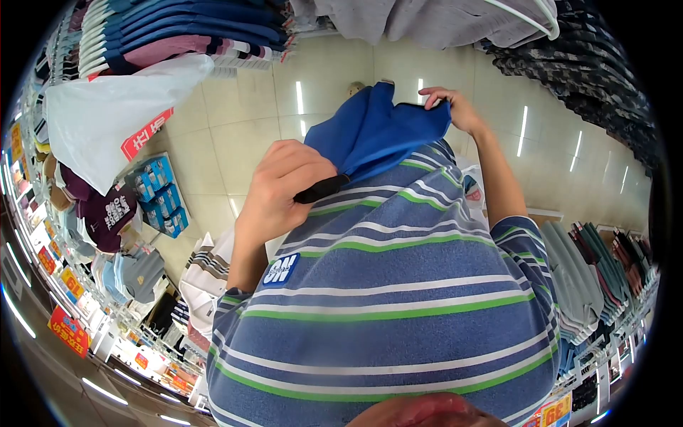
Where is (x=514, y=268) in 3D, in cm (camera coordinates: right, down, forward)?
(21.2, 5.8, 18.4)

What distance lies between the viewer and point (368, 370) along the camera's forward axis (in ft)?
0.447

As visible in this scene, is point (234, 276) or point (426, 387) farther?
point (234, 276)

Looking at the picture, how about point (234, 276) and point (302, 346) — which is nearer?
point (302, 346)

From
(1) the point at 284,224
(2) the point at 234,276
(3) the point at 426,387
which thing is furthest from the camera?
(2) the point at 234,276

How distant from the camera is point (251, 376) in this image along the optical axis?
0.513 feet

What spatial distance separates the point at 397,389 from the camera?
121mm

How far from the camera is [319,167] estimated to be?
0.698ft

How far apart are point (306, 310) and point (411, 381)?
110mm

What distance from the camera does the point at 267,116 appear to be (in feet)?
4.285

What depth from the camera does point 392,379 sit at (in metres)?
0.128

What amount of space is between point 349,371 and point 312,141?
0.911 ft

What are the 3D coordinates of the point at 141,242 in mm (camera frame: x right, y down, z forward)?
(-1709, 215, 1379)

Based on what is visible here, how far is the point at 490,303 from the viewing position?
14.2 cm

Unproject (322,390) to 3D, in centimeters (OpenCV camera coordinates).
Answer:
(-0.8, 13.5, 13.3)

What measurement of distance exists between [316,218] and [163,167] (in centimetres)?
214.7

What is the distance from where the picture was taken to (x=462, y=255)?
0.177 m

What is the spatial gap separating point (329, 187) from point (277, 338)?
0.160 metres

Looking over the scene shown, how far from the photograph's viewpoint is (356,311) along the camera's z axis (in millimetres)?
174

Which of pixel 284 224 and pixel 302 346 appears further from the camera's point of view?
pixel 284 224

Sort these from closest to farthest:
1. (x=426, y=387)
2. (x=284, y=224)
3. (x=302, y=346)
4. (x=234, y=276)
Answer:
(x=426, y=387) → (x=302, y=346) → (x=284, y=224) → (x=234, y=276)

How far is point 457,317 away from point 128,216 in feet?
6.607

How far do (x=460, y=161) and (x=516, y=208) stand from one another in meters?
0.985
